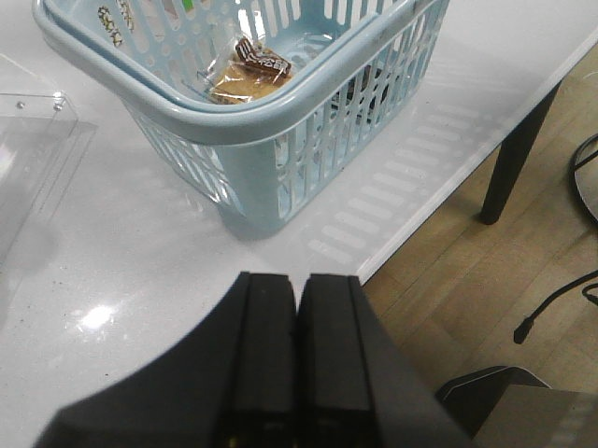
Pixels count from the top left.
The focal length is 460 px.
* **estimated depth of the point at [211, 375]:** 2.9 in.
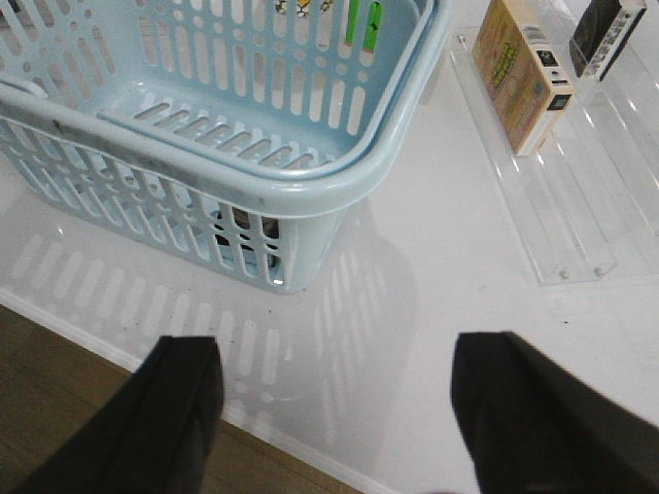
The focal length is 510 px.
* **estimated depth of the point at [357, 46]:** 15.6 in.
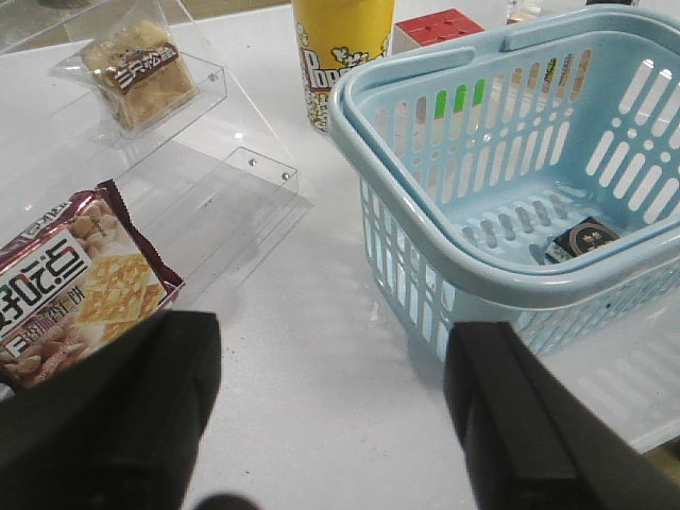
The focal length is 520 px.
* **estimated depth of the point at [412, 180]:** 12.1 in.
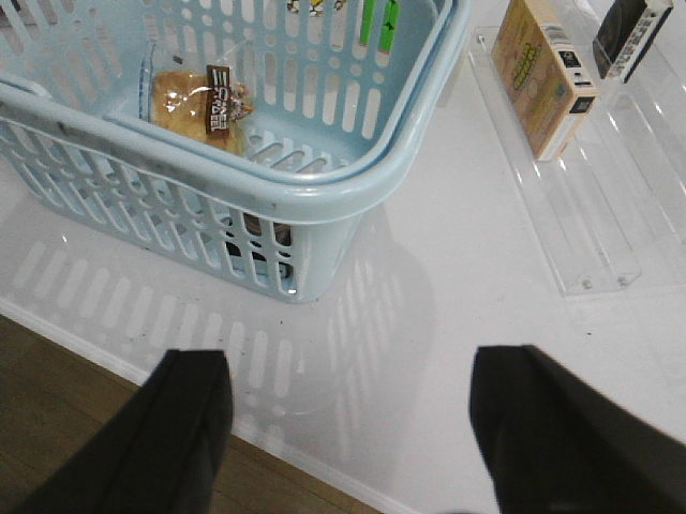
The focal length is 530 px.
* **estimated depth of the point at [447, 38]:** 12.0 in.
